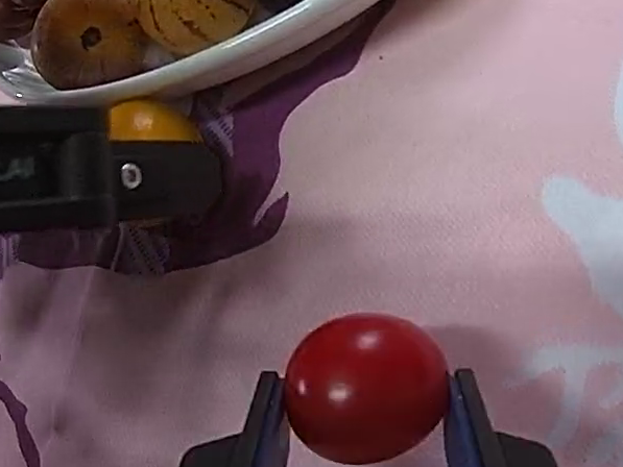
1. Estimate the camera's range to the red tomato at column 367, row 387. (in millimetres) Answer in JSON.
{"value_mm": 109}
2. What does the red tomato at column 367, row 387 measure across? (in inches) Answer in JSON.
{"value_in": 1.2}
